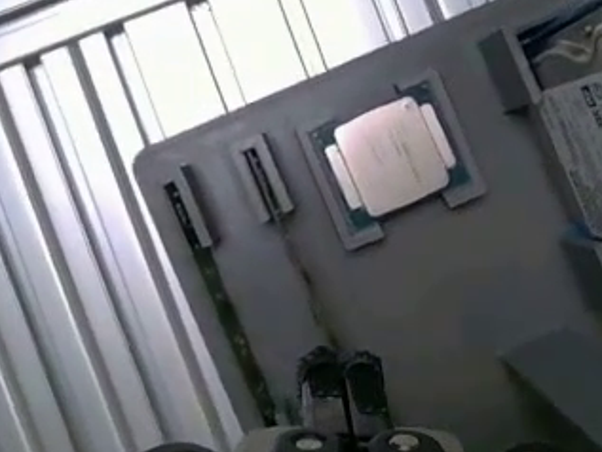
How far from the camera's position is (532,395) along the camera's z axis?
13.09 inches

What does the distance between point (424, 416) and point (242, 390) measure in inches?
3.14

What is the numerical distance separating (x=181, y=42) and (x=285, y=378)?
0.511 ft

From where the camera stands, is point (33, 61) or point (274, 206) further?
point (33, 61)

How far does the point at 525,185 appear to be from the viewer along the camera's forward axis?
0.326 metres

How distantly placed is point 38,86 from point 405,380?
0.210 meters

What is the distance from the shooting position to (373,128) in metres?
0.311

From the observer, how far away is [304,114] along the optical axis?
32.4cm

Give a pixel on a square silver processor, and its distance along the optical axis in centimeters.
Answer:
(394, 166), 31.2 centimeters

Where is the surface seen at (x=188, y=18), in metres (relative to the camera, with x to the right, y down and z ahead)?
(-0.050, -0.094, 0.329)

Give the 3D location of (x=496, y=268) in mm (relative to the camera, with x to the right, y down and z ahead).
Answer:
(85, 18, 328)

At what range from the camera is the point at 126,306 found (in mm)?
338

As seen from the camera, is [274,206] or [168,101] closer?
[274,206]

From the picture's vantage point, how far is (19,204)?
1.096 ft

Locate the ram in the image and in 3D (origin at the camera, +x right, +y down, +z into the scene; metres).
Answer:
[217,285], at (-0.036, 0.026, 0.327)

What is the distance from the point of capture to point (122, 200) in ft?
1.097

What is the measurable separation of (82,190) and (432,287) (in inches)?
6.33

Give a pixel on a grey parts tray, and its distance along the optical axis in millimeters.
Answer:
(433, 314), 329 millimeters

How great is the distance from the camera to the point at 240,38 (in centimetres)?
33.0
